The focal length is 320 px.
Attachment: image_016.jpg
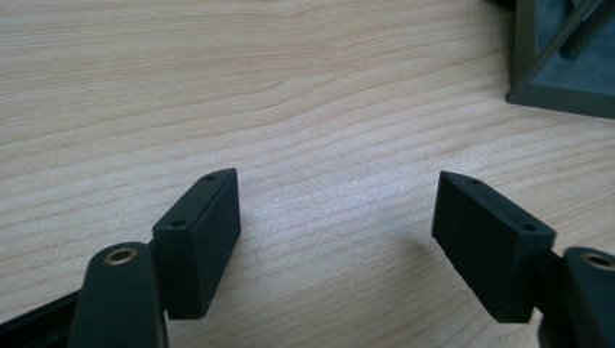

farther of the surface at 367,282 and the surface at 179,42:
The surface at 179,42.
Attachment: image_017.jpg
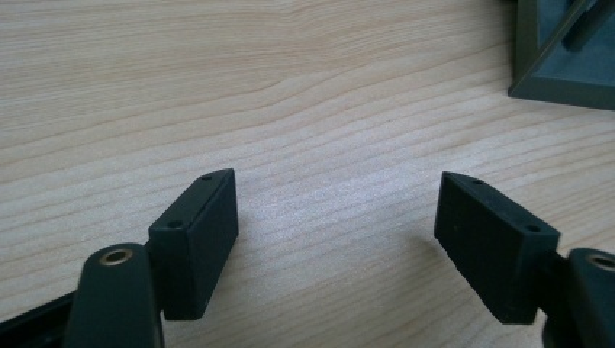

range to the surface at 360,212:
12cm.
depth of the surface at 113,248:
6cm.
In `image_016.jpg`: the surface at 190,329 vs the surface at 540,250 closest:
The surface at 540,250.
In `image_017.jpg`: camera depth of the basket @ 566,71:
14cm.
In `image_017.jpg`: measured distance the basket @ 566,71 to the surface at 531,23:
3cm.
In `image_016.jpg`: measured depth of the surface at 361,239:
11cm.
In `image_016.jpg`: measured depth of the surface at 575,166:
14cm.
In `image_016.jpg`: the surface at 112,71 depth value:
14cm.
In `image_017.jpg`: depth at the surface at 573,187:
13cm.
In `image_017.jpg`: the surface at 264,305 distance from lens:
10cm.
